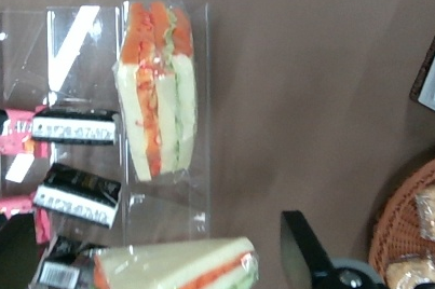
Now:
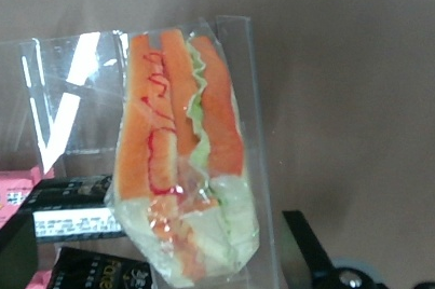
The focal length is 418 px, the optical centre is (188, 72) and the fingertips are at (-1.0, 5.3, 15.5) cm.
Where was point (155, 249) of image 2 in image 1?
[133, 121]
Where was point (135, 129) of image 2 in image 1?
[133, 39]
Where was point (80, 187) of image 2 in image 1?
[77, 112]
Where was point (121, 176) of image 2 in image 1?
[123, 56]
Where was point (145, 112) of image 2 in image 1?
[138, 34]
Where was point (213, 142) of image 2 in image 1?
[176, 45]
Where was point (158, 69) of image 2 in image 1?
[147, 19]
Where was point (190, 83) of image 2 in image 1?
[166, 25]
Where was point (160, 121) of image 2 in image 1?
[147, 39]
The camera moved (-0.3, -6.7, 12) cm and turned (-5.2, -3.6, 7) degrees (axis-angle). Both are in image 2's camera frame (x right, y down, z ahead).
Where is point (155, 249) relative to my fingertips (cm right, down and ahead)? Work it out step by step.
Same point in image 1: (133, 121)
Lens distortion: small
Without the rotation = (133, 121) rotated by (5.2, 3.6, -7) degrees = (164, 87)
Shift in y = 87 − 249 = -162 px
Pixels from centre = 87 − 72 = 15 px
Depth = (focal length × move down − pixels from centre × move ahead) ÷ shift = (418 × (-6.7) − 15 × 12) ÷ (-162) = (-2800.6 − 180) ÷ (-162) = -2980.6 ÷ (-162) = 18.4 cm
Right of the camera = (x − centre x) × depth ÷ focal length = (155 − 188) × 18.4 ÷ 418 = -1.5 cm
Down from the camera = (y − centre y) × depth ÷ focal length = (249 − 72) × 18.4 ÷ 418 = 7.8 cm
Offset = (right, down, depth) − fingertips = (-1.5, 7.8, 18.4) − (-1.0, 5.3, 15.5) = (-0.5, 2.5, 2.9) cm
Would the fingertips close on that exact spot? no
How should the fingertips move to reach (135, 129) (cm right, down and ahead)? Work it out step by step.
Same point in image 1: (133, 39)
Lens distortion: small
Without the rotation = (133, 39) rotated by (5.2, 3.6, -7) degrees = (153, 6)
Shift in y = 6 − 129 = -123 px
Pixels from centre = 6 − 72 = -66 px
Depth = (focal length × move down − pixels from centre × move ahead) ÷ shift = (418 × (-6.7) − (-66) × 12) ÷ (-123) = (-2800.6 − (-792)) ÷ (-123) = -2008.6 ÷ (-123) = 16.3 cm
Right of the camera = (x − centre x) × depth ÷ focal length = (135 − 188) × 16.3 ÷ 418 = -2.1 cm
Down from the camera = (y − centre y) × depth ÷ focal length = (129 − 72) × 16.3 ÷ 418 = 2.2 cm
Offset = (right, down, depth) − fingertips = (-2.1, 2.2, 16.3) − (-1.0, 5.3, 15.5) = (-1.1, -3.1, 0.8) cm
Would the fingertips close on that exact spot? no
